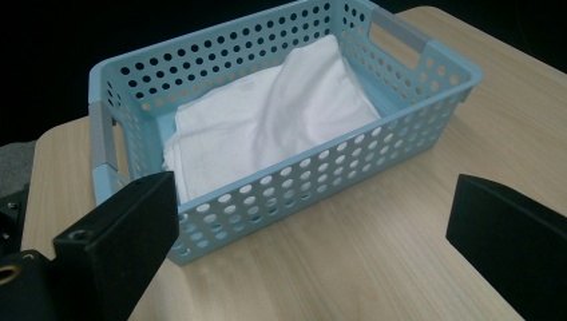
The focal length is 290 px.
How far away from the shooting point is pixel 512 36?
1.174 metres

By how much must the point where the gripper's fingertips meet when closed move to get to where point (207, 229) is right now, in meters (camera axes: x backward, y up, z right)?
(-0.099, -0.044, -0.064)

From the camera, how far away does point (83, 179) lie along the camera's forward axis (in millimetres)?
306

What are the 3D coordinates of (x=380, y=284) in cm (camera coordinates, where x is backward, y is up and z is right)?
(-21.8, -9.3, 7.3)

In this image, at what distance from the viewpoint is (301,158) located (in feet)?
0.629

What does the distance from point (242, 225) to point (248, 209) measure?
2.3 cm

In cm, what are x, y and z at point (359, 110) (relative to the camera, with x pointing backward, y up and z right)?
(-30.8, 5.3, 8.0)

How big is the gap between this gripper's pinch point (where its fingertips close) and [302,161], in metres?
0.081

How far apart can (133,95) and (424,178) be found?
314 mm

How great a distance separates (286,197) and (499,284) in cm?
16.5

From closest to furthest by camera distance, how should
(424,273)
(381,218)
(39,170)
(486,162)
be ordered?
(424,273)
(381,218)
(486,162)
(39,170)

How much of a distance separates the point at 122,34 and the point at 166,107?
0.636 m

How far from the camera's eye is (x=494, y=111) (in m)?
0.318

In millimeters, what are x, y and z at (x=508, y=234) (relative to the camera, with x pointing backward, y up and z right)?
(-71, -18, 55)

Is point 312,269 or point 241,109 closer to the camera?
point 312,269

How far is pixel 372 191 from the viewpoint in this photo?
26.7 centimetres

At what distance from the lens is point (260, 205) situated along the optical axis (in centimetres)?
22.1

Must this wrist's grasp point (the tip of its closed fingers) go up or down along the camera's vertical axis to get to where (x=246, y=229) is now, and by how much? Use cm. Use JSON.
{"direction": "down", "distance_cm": 5.0}

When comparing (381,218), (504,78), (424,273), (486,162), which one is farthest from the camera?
(504,78)

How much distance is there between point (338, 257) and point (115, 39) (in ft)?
2.943

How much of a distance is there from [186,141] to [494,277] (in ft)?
0.876

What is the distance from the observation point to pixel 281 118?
0.289 m

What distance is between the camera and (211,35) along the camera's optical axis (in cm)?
31.4

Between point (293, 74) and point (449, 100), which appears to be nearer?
point (449, 100)

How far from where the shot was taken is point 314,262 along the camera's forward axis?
0.762 ft

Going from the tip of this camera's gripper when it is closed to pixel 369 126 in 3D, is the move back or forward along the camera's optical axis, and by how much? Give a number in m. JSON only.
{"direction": "forward", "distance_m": 0.092}

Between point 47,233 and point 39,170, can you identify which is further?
point 39,170
